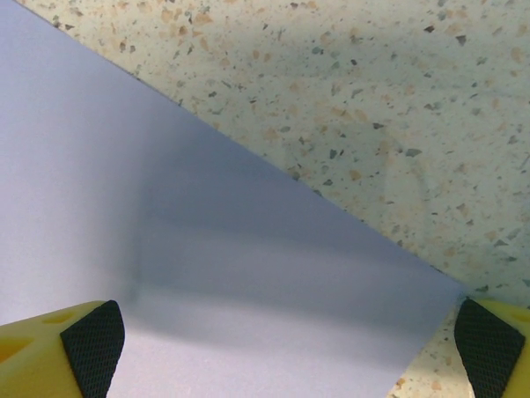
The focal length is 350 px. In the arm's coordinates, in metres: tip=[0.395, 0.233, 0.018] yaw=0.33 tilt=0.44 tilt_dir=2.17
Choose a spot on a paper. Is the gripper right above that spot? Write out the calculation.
Paper: pixel (253, 290)
Where the gripper would land: (291, 308)
Gap right in the picture: about -0.011 m
Gap up in the picture: about 0.005 m
Picture right, in the arm's axes = (cos(yaw), sin(yaw)) = (cos(0.33), sin(0.33)) = (0.946, 0.324)
Picture up, in the arm's axes = (-sin(yaw), cos(yaw)) = (-0.324, 0.946)
Move = gap right * picture right + gap up * picture up = -0.011 * (0.946, 0.324) + 0.005 * (-0.324, 0.946) = (-0.012, 0.001) m
Goal = tip + move = (0.395, 0.233) + (-0.012, 0.001) = (0.383, 0.234) m
Length of the move = sqrt((-0.012)^2 + 0.001^2) = 0.012 m
Lined up (within 0.02 m)? 0.012 < 0.02, so yes
